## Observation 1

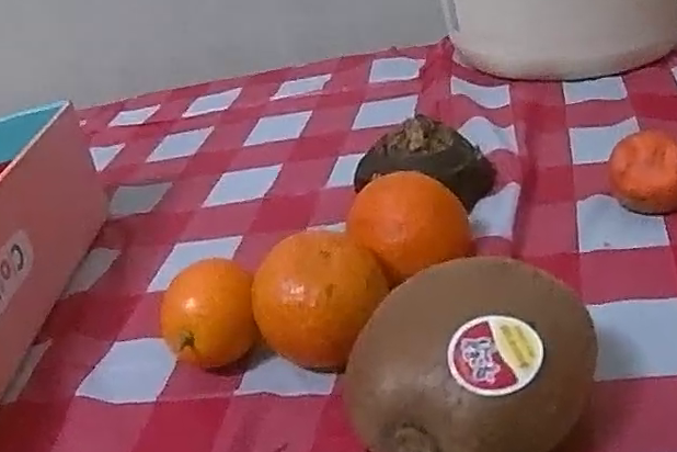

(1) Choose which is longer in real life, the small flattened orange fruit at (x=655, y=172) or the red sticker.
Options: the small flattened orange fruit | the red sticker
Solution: the small flattened orange fruit
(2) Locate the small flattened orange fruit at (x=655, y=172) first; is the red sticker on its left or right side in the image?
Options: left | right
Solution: left
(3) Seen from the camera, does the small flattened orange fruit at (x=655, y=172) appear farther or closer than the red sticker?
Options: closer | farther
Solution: farther
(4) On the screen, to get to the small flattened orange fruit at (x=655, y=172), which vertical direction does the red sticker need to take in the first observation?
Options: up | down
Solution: up
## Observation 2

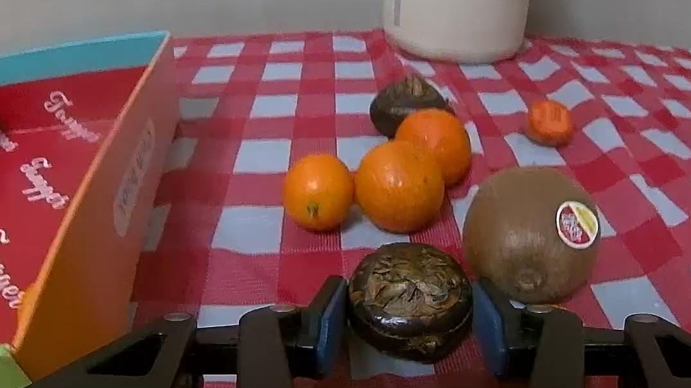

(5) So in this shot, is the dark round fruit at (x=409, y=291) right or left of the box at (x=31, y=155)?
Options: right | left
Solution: right
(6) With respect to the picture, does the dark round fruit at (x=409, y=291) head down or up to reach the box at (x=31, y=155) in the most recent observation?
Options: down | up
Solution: up
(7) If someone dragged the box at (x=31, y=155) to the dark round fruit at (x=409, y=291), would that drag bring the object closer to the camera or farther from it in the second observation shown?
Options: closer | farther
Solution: closer
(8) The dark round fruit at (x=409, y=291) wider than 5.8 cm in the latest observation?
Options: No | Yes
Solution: No
